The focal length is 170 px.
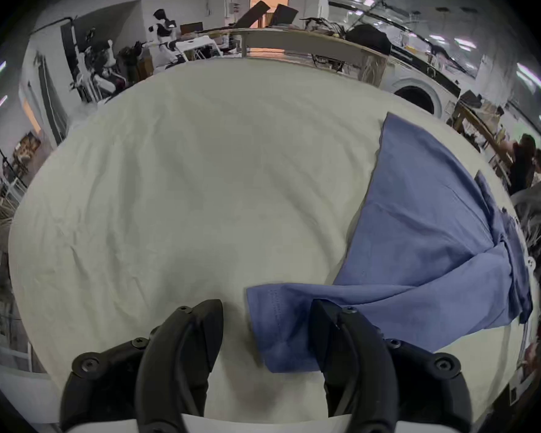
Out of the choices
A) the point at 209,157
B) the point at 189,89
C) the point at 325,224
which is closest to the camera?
the point at 325,224

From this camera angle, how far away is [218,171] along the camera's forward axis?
0.163 m

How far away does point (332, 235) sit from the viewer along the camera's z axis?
139mm

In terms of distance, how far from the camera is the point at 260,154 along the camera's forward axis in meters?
0.178

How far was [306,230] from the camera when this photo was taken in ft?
0.454

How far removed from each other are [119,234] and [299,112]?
0.285m

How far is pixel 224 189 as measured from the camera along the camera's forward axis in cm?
15.1

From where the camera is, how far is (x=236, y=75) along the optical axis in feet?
1.196

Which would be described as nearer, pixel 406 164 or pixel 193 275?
pixel 193 275

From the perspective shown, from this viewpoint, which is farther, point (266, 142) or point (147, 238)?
point (266, 142)

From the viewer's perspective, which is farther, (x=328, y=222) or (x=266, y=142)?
(x=266, y=142)

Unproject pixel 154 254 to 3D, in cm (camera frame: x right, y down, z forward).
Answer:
(-9.3, 3.0, 11.8)

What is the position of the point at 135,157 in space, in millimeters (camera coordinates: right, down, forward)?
(-173, -79, 174)

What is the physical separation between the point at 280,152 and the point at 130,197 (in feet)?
0.552

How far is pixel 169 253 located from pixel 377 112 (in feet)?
1.480

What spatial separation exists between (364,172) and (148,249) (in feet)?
0.755

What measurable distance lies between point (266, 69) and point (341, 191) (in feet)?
1.668

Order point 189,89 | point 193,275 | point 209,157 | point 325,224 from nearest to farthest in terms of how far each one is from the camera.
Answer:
point 193,275 → point 325,224 → point 209,157 → point 189,89

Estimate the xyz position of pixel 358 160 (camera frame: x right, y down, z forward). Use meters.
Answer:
(0.107, -0.069, 0.189)

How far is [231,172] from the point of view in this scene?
0.162 meters

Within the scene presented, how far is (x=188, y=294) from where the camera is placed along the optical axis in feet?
0.353

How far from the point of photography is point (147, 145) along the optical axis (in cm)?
18.6

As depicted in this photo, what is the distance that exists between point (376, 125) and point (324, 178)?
0.215m
